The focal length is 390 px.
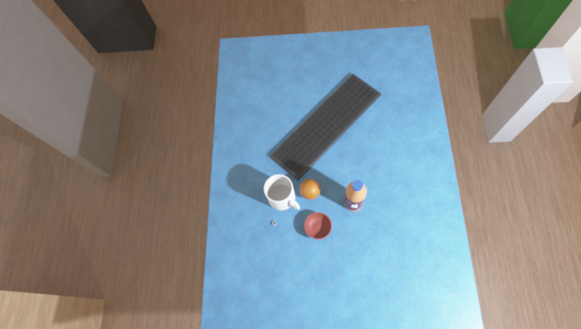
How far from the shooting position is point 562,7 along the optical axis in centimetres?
215.2

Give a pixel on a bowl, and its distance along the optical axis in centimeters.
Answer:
[318, 225], 123.0 centimeters

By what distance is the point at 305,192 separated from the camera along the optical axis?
121.7 cm

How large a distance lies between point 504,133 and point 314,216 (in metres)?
1.48

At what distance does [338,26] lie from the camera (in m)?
2.66

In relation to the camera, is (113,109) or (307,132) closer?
(307,132)

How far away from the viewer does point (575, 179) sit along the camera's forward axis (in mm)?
2148

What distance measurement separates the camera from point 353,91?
1.38 metres

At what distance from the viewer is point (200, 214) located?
224.8 centimetres

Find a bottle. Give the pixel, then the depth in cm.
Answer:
(355,195), 111.3 cm

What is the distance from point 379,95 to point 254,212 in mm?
599

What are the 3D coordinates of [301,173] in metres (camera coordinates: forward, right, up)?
(1.288, 0.035, -0.031)

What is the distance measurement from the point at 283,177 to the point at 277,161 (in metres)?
0.11

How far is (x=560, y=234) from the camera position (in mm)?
2050

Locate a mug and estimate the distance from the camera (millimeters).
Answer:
(280, 192), 1281 millimeters

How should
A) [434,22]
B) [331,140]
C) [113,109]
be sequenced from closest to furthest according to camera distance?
[331,140], [113,109], [434,22]

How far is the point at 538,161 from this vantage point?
7.229 ft

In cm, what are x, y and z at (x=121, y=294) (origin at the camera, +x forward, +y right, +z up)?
(211.6, -91.9, -70.6)

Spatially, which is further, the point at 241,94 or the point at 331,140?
the point at 241,94

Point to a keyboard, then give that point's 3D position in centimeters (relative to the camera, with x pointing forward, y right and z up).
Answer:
[325,126], at (134.2, 11.9, 13.1)

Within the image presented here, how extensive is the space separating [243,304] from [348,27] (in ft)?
6.84
